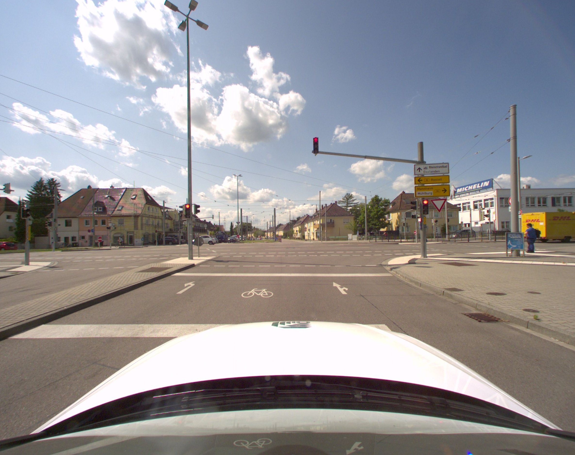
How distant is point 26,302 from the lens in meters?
4.84

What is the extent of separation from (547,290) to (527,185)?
73.7 m

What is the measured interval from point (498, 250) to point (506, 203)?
4815 cm

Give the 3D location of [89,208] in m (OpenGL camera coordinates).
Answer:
(-41.53, 3.94, -49.52)

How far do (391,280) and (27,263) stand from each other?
20682 millimetres

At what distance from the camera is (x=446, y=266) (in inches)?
370

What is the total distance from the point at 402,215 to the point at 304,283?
156 feet

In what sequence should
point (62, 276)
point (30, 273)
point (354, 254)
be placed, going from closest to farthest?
point (62, 276), point (30, 273), point (354, 254)

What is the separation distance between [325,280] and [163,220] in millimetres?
48599

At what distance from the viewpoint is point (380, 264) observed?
11.1 metres

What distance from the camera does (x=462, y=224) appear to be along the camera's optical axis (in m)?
52.5

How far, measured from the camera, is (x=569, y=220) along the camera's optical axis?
2159 cm

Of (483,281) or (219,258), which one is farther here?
(219,258)

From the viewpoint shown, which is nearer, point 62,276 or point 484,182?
point 62,276

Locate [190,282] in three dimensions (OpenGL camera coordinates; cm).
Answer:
(-299, -168, -725)

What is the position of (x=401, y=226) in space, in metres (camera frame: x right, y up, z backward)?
(23.27, 0.14, -48.17)

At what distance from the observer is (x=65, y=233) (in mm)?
47854

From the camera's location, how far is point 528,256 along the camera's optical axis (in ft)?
39.4

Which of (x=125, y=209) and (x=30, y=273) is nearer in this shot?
(x=30, y=273)

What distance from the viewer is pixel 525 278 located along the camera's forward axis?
6.70 m

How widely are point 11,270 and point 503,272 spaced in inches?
819

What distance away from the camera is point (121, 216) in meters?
47.9

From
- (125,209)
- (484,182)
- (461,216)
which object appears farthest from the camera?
(461,216)
